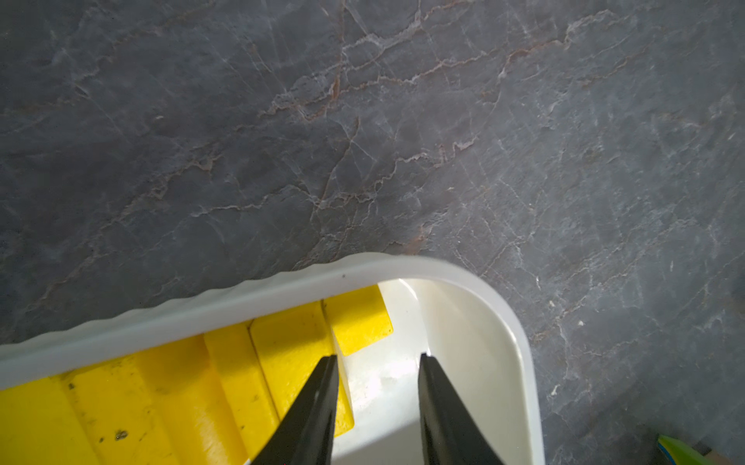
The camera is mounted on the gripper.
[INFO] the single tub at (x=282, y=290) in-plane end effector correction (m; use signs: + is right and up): (-0.025, 0.043)
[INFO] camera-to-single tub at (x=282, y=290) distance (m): 0.069
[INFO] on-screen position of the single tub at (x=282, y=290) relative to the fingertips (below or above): above
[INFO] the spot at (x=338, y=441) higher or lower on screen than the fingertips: lower
